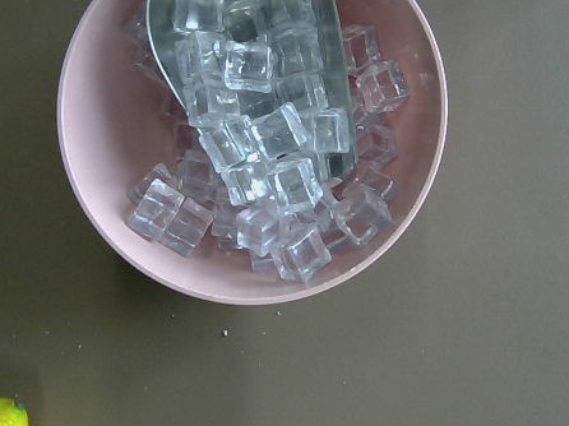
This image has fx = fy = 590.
[INFO] depth to point (521, 9): 38.5 cm.
[INFO] point (290, 406) z distance from camera: 39.1 cm.
[INFO] sensor-to-point (107, 124) distance: 33.7 cm.
[INFO] point (472, 129) distance from viewpoint: 38.6 cm.
